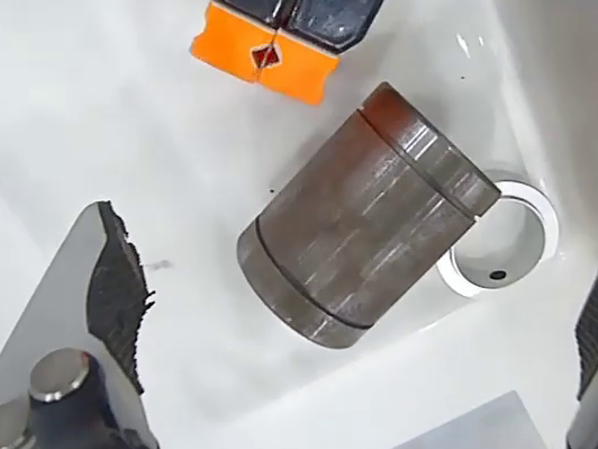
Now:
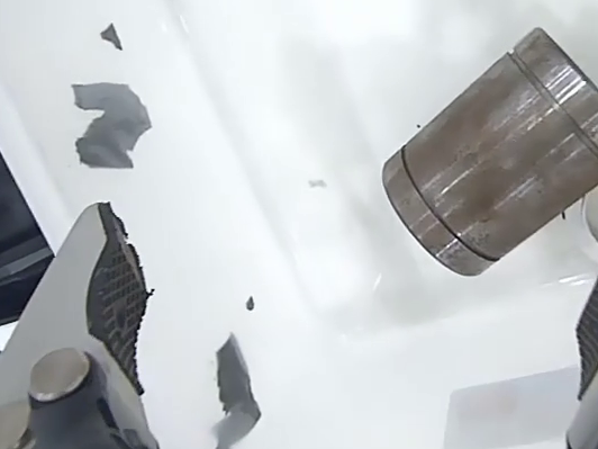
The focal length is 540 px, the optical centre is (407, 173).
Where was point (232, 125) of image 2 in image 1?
[32, 218]
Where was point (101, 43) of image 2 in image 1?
out of view
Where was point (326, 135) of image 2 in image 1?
[162, 212]
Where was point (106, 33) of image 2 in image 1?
out of view
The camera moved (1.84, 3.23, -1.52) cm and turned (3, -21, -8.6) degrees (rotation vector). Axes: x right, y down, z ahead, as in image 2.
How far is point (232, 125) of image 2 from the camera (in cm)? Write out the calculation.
Match in image 1: (32, 218)
Lens distortion: small
With the camera's turn undone = (32, 218) rotated by (-3, 21, 8.6) degrees = (269, 203)
Disparity in y = 203 - 125 = 78 px
Pixels from centre = 203 - 173 = 30 px
Depth = (focal length * move down - pixels from centre * move ahead) / disparity = (540 * 3.23 - 30 * (-1.52)) / 78 = (1744.2 - (-45.6)) / 78 = 1789.8 / 78 = 22.9 cm
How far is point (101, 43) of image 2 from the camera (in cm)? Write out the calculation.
Match in image 1: out of view, so can't triangulate
Depth ≈ 18.4 cm
